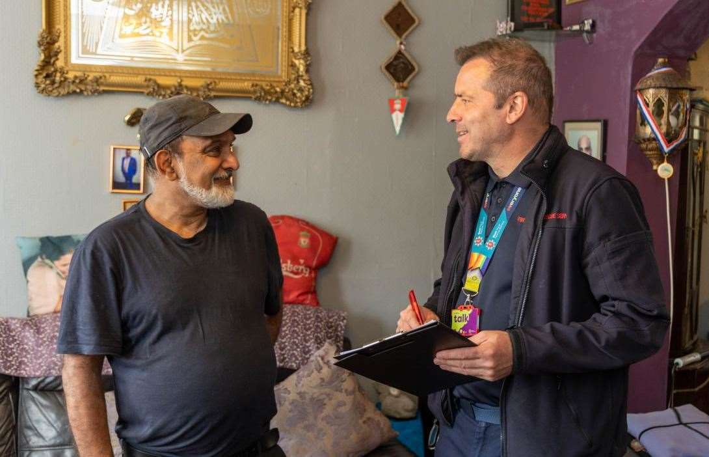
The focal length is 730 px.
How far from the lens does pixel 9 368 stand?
299 cm

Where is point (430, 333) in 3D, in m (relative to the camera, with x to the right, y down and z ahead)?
(0.16, 0.22, 1.51)

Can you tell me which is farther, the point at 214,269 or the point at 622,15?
the point at 622,15

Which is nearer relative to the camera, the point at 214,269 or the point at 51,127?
the point at 214,269

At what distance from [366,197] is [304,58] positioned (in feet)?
2.40

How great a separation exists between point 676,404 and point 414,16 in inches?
95.1

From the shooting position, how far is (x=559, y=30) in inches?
139

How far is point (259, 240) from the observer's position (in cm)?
203

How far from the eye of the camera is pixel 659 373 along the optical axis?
3.37 m

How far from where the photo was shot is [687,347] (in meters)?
4.05

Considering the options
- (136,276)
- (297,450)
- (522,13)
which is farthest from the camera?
(522,13)

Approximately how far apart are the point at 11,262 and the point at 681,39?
3106 millimetres

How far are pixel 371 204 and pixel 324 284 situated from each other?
1.50 feet

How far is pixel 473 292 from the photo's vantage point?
6.08 feet

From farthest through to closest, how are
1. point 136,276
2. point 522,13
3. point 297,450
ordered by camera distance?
point 522,13
point 297,450
point 136,276

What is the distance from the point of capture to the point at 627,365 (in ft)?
5.41

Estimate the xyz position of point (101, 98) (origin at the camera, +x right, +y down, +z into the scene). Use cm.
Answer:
(-113, -58, 327)

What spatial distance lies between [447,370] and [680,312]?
282cm

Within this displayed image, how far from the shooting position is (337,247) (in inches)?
142

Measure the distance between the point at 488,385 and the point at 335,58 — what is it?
2.19 m

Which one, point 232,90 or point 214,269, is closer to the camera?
point 214,269

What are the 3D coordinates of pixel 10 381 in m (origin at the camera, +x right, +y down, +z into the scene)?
(-1.43, 0.64, 3.05)

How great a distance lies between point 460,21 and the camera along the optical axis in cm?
369
